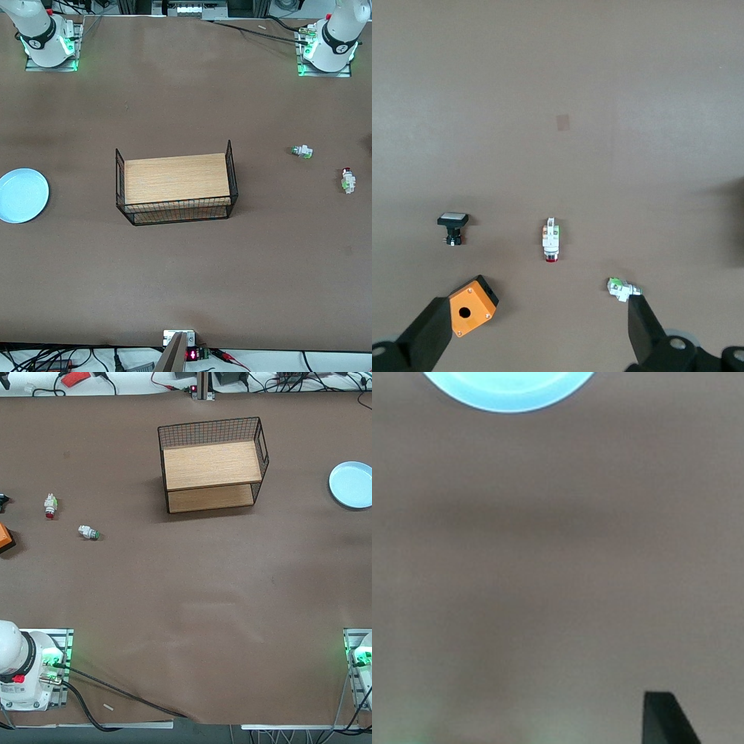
**Question:** Tell me how far into the scene the point at x=677, y=481 sits, measured from the camera. (in centimetres) Return JSON.
**Answer:** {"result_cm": 57.0}

**Question:** Quick one: depth of the point at x=438, y=386 in centimetres? Return JSON.
**Answer:** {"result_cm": 51.2}

**Question:** Tell me the distance from the viewpoint to the point at x=446, y=669. (in centimetres) Return JSON.
**Answer:** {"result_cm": 64.1}

**Question:** At what distance from the camera does the point at x=672, y=443 appear in centimetres? Return JSON.
**Answer:** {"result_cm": 55.4}

**Question:** How far apart, point to point, are the point at x=677, y=481 and the point at x=663, y=381 in centimetres? Return JSON.
**Answer:** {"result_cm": 9.7}

